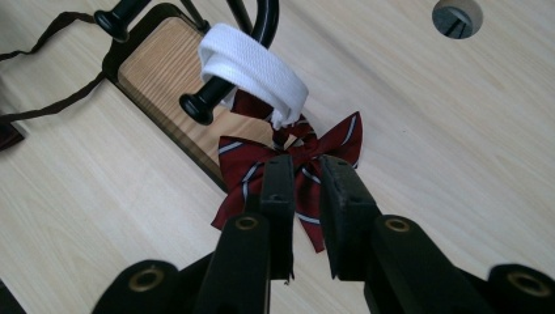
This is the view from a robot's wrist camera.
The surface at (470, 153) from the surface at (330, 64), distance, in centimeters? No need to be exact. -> 16 centimeters.
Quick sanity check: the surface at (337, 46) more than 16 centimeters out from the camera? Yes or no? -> Yes.
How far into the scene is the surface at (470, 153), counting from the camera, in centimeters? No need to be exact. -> 27 centimeters.
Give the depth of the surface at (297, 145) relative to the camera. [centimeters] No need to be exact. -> 25 centimeters.
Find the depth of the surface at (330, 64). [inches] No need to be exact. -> 12 inches.
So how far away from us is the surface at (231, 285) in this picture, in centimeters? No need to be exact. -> 5 centimeters.
